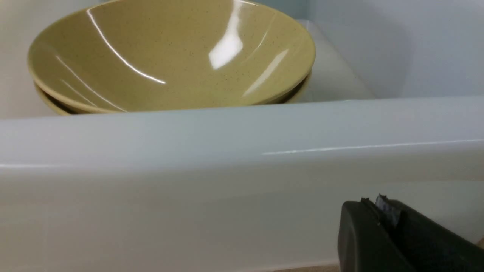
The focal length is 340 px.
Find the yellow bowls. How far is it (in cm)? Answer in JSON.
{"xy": [170, 56], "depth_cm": 37.4}
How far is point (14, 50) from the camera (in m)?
0.461
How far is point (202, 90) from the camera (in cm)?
36.8
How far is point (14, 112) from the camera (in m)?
0.360
